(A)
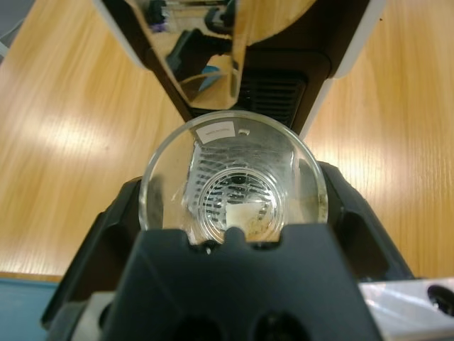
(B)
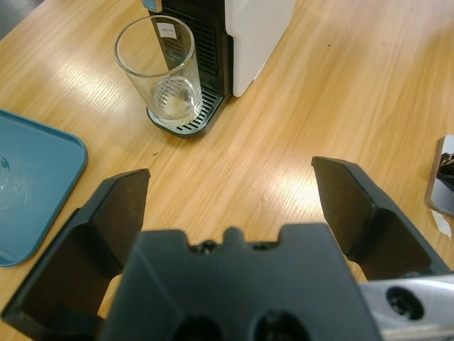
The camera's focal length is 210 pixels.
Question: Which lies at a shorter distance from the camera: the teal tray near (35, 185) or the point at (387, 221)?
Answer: The point at (387, 221)

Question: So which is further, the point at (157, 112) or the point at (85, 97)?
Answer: The point at (85, 97)

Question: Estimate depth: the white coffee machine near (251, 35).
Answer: 22.5 cm

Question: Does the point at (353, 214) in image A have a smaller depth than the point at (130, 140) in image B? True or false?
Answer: True

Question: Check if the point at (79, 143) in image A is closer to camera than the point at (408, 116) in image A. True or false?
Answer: False

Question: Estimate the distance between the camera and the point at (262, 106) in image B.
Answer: 29.9 cm

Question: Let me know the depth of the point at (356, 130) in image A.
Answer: 20.5 cm

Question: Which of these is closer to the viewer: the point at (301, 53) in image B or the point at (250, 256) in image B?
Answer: The point at (250, 256) in image B

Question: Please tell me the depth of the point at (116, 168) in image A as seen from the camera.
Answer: 22.3 cm

